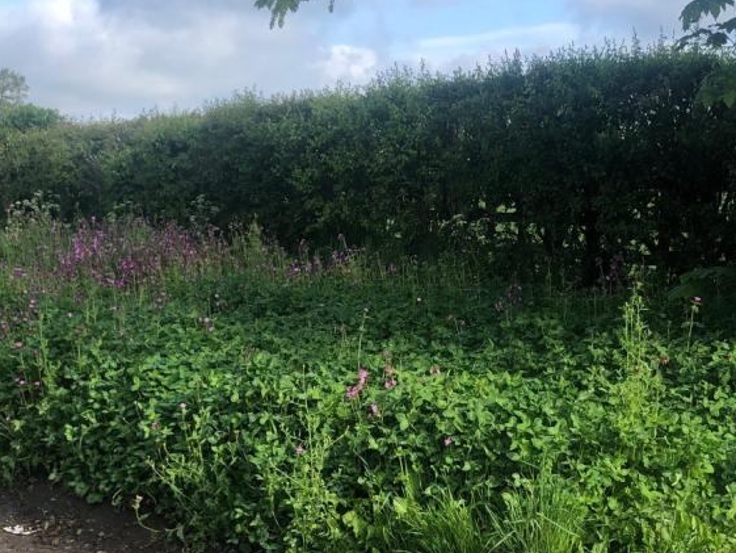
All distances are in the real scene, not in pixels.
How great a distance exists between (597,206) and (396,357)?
3128 mm

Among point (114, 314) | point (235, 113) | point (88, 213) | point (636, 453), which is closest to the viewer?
point (636, 453)

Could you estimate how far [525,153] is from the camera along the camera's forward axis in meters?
9.41

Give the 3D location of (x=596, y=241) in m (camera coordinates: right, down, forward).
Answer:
(1.87, -0.29, 9.25)

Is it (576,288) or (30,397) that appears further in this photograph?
(576,288)

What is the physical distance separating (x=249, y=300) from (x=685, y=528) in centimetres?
523

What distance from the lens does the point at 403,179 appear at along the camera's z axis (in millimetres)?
10946

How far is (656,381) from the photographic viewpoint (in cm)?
550

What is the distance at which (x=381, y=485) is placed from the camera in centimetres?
496

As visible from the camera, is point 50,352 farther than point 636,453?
Yes

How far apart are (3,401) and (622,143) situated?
486cm

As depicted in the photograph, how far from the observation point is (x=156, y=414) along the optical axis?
230 inches

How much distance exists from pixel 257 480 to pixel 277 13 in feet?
10.7

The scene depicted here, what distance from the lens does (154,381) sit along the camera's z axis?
623 cm

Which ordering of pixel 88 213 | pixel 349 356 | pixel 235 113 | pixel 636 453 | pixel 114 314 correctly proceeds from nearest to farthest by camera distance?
pixel 636 453, pixel 349 356, pixel 114 314, pixel 235 113, pixel 88 213

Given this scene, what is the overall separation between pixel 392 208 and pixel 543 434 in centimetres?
637

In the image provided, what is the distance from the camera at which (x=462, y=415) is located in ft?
16.8

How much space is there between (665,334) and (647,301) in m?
1.16

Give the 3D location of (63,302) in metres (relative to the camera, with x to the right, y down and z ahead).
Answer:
(-2.40, 0.21, 8.96)

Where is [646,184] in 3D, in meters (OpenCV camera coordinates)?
(2.13, -0.70, 8.71)

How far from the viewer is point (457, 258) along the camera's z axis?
10324mm

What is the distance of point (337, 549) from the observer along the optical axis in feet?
15.9

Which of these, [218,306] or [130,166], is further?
[130,166]
